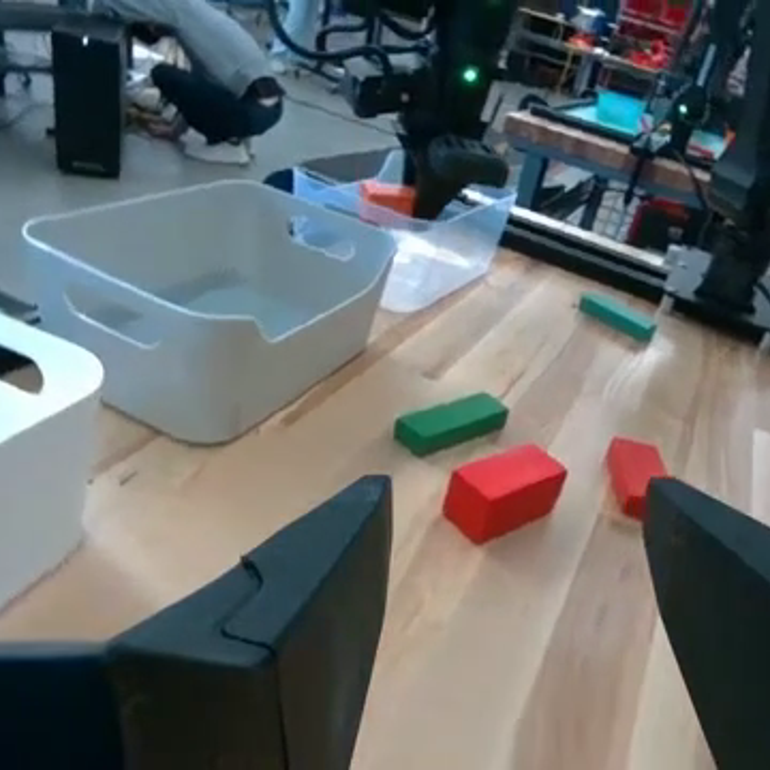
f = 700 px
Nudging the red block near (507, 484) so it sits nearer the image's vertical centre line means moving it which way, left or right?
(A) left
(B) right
A
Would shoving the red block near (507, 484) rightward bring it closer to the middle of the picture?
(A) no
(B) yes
A
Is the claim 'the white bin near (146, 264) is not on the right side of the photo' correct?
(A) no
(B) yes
B
